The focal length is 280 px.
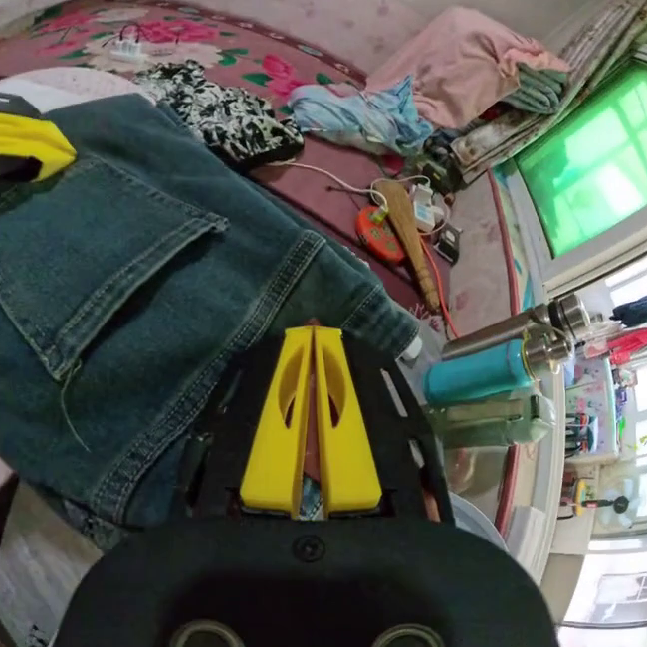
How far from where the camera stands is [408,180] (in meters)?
1.083

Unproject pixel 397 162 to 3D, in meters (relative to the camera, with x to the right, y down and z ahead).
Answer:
(0.351, -0.741, 1.147)

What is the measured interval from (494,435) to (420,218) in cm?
84.7

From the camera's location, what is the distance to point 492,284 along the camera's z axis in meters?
0.836

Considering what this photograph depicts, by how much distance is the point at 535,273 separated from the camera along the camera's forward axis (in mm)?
809

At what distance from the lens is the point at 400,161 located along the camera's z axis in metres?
1.155

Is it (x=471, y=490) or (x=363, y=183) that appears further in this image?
(x=363, y=183)

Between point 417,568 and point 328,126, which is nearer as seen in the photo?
point 417,568

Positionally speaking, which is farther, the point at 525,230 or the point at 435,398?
the point at 525,230

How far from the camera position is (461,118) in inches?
43.07

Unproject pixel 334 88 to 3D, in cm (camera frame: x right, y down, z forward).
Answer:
(8.2, -126.2, 118.8)

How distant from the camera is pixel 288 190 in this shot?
77.8 cm

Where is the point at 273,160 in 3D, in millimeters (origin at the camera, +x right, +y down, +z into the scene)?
(-147, -498, 759)

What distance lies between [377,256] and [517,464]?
2.233ft

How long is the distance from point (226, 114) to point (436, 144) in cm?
105.5

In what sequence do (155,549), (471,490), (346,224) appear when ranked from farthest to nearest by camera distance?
(346,224)
(471,490)
(155,549)

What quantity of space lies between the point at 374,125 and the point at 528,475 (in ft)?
4.328

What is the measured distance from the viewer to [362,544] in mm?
44

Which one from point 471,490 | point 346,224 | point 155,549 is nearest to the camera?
point 155,549

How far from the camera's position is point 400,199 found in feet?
3.080

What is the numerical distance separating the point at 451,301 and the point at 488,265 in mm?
191

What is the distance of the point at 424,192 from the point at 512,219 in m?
0.397

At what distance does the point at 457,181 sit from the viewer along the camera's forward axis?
4.367ft
